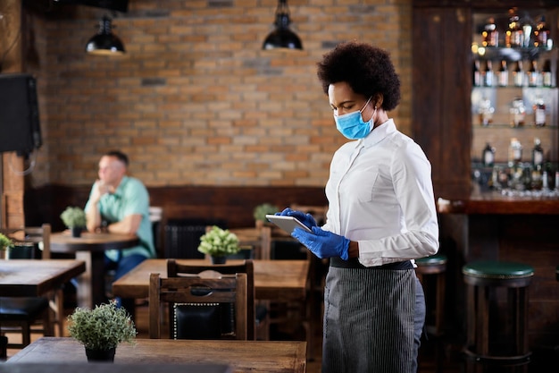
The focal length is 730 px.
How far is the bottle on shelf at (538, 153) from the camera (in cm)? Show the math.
Edges: (537, 138), (537, 168)
Real span ~ 27.3 cm
Span in the image = 168 - 138 = 30 px
Depth = focal length * real span / span in the image = 730 * 27.3 / 30 = 664.3 cm
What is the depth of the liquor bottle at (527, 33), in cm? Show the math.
Edges: (527, 22), (527, 47)
Real span ~ 20.8 cm
Span in the image = 47 - 22 = 25 px
Depth = focal length * real span / span in the image = 730 * 20.8 / 25 = 607.4 cm
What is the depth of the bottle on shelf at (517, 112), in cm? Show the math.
Edges: (516, 97), (520, 127)
Real span ~ 26.5 cm
Span in the image = sqrt((520 - 516)**2 + (127 - 97)**2) = 30 px
Depth = focal length * real span / span in the image = 730 * 26.5 / 30 = 644.8 cm
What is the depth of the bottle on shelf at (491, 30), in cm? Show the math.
Edges: (492, 18), (492, 47)
Real span ~ 23.9 cm
Span in the image = 47 - 18 = 29 px
Depth = focal length * real span / span in the image = 730 * 23.9 / 29 = 601.6 cm
